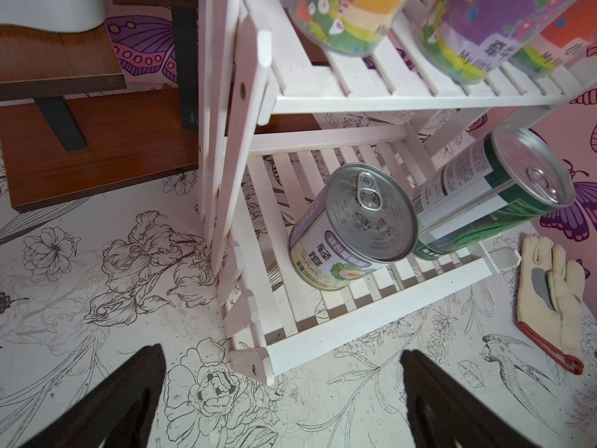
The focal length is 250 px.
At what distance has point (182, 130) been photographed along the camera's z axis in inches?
14.99

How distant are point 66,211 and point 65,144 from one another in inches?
3.18

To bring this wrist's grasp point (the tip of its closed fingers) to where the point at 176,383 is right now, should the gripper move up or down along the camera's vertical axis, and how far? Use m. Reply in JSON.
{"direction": "down", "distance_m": 0.116}

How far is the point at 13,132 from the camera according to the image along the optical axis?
11.64 inches

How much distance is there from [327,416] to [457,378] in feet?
0.711

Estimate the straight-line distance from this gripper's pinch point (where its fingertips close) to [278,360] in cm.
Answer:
10.3

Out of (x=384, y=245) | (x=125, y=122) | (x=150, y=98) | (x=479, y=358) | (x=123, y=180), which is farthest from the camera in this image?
(x=479, y=358)

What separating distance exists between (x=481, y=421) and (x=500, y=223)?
0.643 feet

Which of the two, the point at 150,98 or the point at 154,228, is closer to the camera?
the point at 154,228

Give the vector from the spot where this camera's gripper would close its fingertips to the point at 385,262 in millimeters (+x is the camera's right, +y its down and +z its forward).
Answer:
(62, -26, 70)

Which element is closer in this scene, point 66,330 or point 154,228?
point 66,330

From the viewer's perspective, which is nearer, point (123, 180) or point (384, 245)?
point (384, 245)

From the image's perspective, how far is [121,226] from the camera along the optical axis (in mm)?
313

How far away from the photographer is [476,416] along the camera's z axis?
67 millimetres

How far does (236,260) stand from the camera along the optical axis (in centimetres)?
18.0

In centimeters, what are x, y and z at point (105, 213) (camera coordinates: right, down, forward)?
(-25.2, -1.2, 31.1)

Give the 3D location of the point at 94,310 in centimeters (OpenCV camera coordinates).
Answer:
(-23.1, 9.1, 27.0)

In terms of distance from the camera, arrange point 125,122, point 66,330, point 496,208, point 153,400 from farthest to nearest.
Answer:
point 125,122 → point 66,330 → point 496,208 → point 153,400

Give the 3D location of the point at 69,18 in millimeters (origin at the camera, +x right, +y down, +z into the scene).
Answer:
(-196, -165, 199)

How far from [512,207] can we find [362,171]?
0.115 metres

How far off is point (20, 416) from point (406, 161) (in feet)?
1.596

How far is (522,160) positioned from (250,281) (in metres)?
0.233

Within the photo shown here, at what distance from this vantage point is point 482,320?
0.454 m

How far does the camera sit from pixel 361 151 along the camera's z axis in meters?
0.317

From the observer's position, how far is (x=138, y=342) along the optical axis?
273 millimetres

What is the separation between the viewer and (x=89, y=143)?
324 millimetres

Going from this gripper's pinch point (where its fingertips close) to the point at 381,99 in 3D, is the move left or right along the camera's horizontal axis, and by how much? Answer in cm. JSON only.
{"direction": "right", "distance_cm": 4.7}
